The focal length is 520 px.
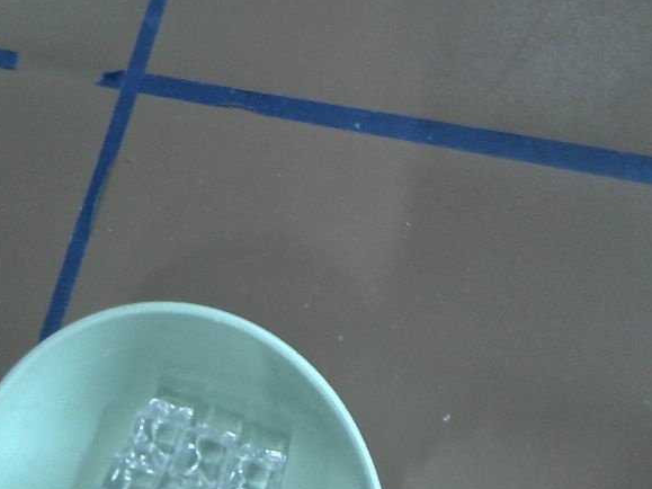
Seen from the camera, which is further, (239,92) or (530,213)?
(239,92)

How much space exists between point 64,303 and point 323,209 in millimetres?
127

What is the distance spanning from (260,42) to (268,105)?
0.031 metres

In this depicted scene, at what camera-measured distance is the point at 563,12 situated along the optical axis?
20.0 centimetres

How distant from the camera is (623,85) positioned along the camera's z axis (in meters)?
0.190

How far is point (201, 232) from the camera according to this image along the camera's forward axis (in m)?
0.226

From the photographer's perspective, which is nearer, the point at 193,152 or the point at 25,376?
the point at 25,376

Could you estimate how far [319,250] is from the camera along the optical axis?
0.691 ft

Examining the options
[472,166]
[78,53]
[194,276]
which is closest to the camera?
[472,166]

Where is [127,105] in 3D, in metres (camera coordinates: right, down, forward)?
(-0.093, -0.065, 0.246)

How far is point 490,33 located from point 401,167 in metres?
0.064

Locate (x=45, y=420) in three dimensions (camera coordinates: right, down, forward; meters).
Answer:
(-0.098, 0.061, 0.182)

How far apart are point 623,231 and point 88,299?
0.723 ft

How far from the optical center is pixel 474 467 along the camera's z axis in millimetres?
183

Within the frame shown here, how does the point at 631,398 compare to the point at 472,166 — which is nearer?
the point at 631,398

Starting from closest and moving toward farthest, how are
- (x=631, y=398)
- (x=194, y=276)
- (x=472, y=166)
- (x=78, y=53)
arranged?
(x=631, y=398) < (x=472, y=166) < (x=194, y=276) < (x=78, y=53)

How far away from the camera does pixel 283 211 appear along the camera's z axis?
21.7cm

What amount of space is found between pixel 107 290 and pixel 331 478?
0.126m

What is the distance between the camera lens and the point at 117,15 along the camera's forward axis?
257 millimetres

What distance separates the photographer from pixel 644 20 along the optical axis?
192mm

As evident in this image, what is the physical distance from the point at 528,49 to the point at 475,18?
0.025 m

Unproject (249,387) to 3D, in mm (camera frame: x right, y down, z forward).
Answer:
(-28, 53, 194)

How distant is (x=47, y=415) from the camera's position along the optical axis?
0.182 meters
